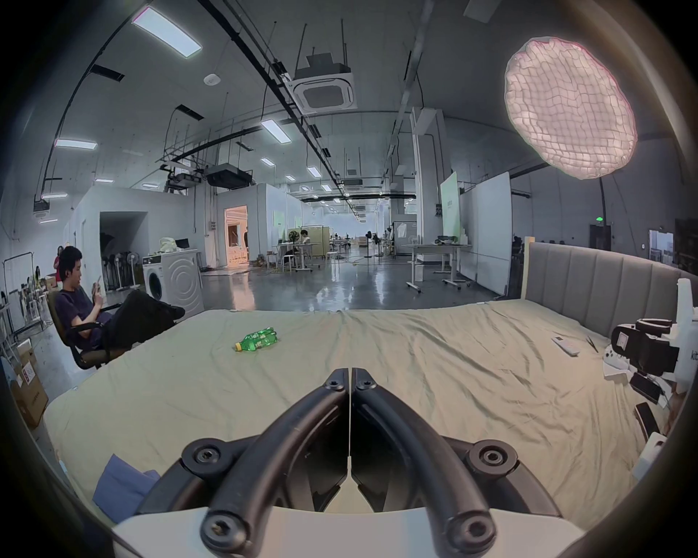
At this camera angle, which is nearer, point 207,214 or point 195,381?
point 195,381

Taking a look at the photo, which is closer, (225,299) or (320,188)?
(225,299)

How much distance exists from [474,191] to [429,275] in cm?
202.7

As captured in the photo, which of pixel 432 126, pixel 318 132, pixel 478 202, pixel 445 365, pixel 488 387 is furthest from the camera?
pixel 318 132

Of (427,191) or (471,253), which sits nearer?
(471,253)

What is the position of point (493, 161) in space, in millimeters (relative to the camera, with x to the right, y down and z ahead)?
(5539, -4536, 5794)

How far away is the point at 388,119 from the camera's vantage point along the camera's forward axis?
5.102 m

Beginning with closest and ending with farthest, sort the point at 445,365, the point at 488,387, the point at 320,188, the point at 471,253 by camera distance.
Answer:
the point at 488,387 < the point at 445,365 < the point at 471,253 < the point at 320,188

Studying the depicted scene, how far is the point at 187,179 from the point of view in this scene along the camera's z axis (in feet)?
16.337

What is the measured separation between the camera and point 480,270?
3.124m

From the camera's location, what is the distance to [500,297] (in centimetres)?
238.7

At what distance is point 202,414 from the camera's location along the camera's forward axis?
32.9 centimetres

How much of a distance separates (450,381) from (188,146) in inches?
318.91

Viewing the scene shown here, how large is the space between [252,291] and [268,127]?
347.9 cm

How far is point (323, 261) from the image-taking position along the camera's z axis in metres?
6.656

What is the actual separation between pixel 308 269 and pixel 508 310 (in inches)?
198.96

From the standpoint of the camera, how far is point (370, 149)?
22.023 feet

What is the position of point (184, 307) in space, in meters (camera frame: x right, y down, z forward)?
(-1.989, 0.330, 1.983)

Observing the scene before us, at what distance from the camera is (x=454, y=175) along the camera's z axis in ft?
10.904

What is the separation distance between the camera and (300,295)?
3318mm

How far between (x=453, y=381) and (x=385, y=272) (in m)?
4.465

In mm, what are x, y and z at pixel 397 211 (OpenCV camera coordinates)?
(1684, -2390, 6866)

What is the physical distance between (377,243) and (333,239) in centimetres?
149.8
